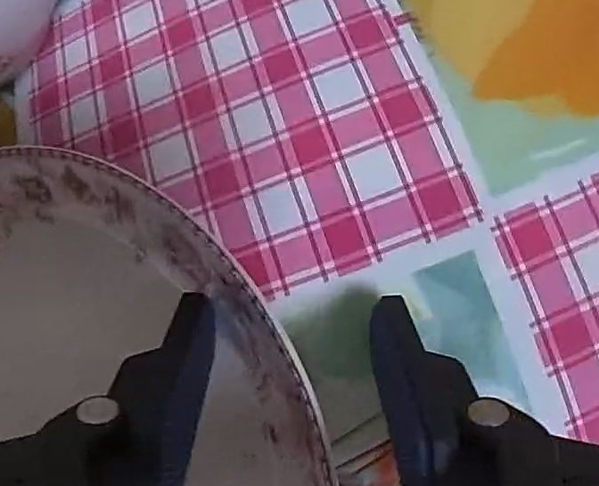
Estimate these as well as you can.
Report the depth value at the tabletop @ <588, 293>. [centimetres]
about 12.4 cm

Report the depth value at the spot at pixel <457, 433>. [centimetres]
about 7.9 cm

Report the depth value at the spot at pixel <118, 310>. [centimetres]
about 14.1 cm

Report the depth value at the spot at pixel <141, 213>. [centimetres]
about 12.9 cm

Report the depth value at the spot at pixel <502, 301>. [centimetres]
about 12.8 cm

